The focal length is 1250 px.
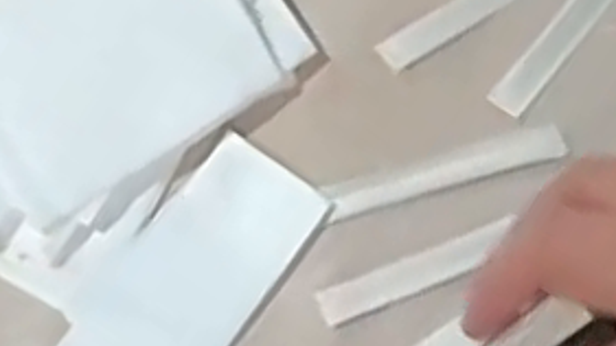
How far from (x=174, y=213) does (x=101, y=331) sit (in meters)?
0.046

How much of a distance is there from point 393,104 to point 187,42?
2.94 inches

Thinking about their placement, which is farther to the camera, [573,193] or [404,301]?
[404,301]

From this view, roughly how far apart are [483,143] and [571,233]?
11.6 cm

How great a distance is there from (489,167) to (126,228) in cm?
12.5

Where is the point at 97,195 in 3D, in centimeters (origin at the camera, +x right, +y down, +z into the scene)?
(-7.0, 0.8, 41.4)

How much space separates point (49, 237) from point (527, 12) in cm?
18.4

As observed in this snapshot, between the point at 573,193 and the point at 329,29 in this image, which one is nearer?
the point at 573,193

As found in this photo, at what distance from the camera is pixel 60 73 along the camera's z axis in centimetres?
41.2

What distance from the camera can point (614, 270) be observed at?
31.0cm

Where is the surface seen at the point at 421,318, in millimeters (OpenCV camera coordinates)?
(37, 48, 409)

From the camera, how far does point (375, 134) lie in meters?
0.433

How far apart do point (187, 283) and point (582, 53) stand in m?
0.159

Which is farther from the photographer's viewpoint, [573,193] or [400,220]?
[400,220]

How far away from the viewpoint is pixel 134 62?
41.8cm

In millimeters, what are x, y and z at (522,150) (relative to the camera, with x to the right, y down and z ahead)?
(73, -8, 427)

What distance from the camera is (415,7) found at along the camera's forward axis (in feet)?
1.472

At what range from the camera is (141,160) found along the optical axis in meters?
0.418

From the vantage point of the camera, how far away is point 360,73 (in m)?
0.442

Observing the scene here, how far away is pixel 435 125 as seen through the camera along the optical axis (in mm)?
433

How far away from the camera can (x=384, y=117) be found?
435 mm
